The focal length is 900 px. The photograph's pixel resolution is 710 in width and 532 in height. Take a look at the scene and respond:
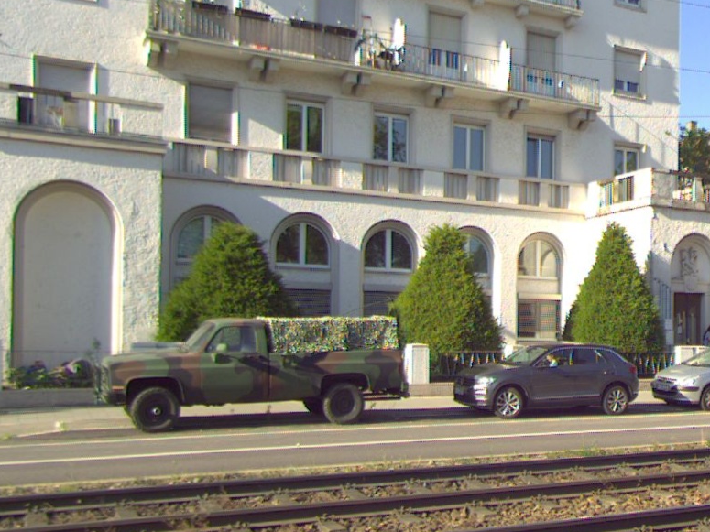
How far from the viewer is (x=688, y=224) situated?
93.4 feet

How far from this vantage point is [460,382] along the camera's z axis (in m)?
19.1

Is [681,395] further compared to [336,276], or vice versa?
[336,276]

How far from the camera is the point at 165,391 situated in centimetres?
1682

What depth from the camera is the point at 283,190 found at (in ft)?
93.4

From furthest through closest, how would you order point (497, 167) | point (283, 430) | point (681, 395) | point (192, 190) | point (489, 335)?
point (497, 167)
point (192, 190)
point (489, 335)
point (681, 395)
point (283, 430)

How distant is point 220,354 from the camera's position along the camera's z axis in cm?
1711

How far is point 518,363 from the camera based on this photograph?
18.8m

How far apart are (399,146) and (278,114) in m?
3.92

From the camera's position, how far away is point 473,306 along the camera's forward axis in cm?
2434

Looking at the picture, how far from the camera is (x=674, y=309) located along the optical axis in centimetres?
2905

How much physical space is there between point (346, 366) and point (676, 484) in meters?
10.2

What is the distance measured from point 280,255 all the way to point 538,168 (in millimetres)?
9540

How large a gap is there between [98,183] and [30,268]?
2.44 meters

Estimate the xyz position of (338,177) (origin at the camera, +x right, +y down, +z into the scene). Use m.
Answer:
(-0.39, -2.63, 29.05)

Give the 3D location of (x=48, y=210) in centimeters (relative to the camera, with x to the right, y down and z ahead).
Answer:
(-692, -121, 2347)

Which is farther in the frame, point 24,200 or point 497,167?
point 497,167

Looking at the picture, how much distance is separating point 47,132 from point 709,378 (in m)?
16.2

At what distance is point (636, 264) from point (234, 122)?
12948 mm

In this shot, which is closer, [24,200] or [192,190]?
[24,200]

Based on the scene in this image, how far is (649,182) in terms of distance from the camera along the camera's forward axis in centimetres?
2807

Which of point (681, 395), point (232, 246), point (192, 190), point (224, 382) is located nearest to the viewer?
point (224, 382)

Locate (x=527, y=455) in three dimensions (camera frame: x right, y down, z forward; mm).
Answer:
(1903, 2048, 9927)
